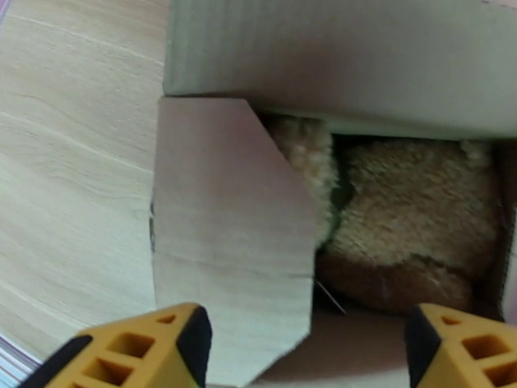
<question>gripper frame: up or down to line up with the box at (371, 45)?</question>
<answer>It's up.</answer>
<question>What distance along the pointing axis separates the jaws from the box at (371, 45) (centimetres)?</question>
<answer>I'd say 8.0 centimetres.</answer>
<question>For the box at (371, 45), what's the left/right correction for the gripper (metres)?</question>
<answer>For the box at (371, 45): 0.025 metres right.</answer>
